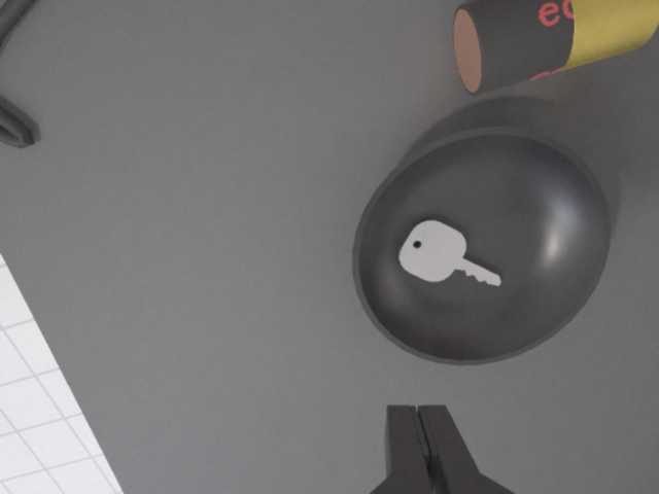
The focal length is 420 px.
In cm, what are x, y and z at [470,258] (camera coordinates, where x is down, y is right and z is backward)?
(0.6, 6.8, -20.3)

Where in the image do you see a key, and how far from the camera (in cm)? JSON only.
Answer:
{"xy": [439, 253], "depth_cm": 19.7}

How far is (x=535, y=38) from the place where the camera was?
0.470 ft

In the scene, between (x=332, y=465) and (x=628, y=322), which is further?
(x=332, y=465)

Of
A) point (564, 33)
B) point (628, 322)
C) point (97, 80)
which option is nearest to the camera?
point (564, 33)

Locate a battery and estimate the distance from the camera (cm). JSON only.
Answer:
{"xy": [543, 37], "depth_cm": 14.3}

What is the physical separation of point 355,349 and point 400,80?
0.444 ft

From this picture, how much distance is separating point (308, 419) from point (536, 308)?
0.14 metres

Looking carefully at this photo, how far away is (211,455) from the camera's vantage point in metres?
0.25

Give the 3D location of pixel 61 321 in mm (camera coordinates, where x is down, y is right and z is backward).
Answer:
(39, -139, -219)

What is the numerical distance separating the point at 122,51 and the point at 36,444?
228mm

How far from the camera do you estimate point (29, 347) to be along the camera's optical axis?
0.22m

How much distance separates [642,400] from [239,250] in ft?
0.79

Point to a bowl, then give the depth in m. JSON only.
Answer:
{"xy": [507, 232], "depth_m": 0.199}

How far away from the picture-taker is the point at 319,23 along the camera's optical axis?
0.17m

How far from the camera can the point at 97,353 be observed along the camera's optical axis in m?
0.23

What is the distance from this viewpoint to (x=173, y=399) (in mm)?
237

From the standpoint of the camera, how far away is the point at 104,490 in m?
0.26

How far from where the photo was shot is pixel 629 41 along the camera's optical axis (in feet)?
0.49

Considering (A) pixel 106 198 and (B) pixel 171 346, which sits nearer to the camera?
(A) pixel 106 198
